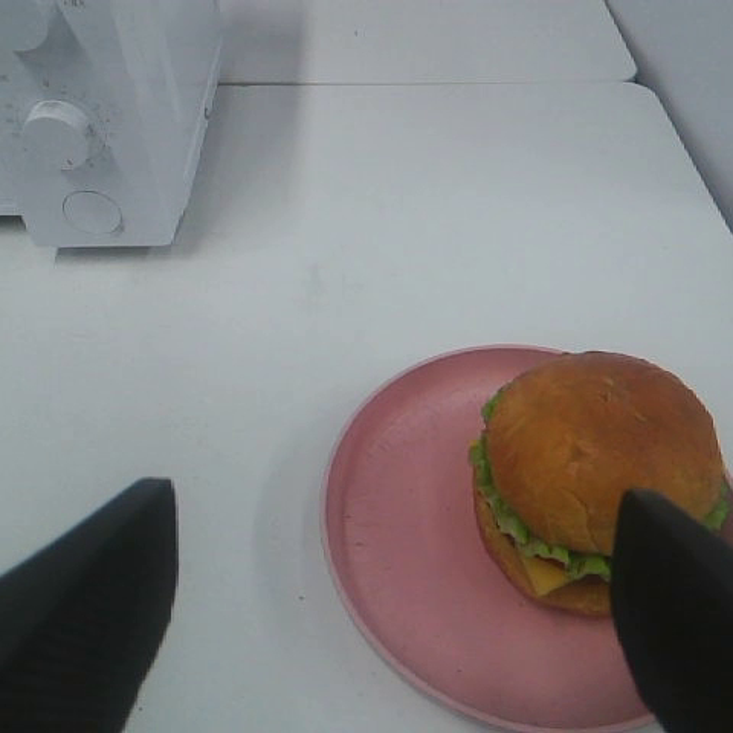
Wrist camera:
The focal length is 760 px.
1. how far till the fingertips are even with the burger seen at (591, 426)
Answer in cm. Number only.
18.1
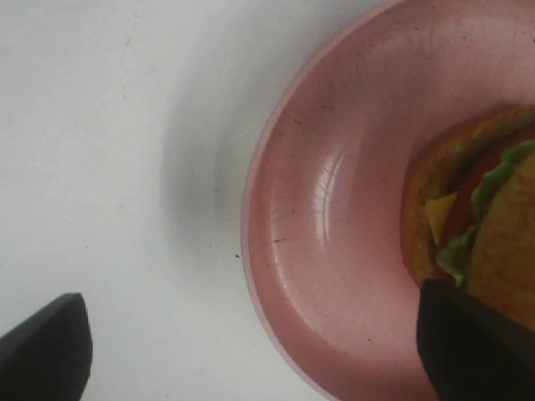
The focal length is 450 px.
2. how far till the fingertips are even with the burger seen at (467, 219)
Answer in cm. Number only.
5.9
